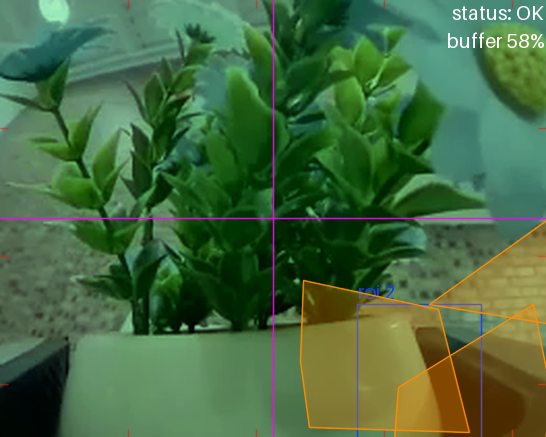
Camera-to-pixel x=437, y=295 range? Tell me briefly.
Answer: Roughly 1.56m.
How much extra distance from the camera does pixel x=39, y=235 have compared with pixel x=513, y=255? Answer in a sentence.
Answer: It's 0.67m farther away.
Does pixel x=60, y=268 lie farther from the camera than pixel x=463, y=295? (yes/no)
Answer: yes
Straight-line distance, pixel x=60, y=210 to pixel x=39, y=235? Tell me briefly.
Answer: Around 0.29m.
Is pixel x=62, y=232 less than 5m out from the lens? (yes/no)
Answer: yes
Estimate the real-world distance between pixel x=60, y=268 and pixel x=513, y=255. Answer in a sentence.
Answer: They're about 2.97m apart.
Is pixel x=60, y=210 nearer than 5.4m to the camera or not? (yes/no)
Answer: yes
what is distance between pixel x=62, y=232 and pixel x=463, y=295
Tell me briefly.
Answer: Looks like 2.80m.
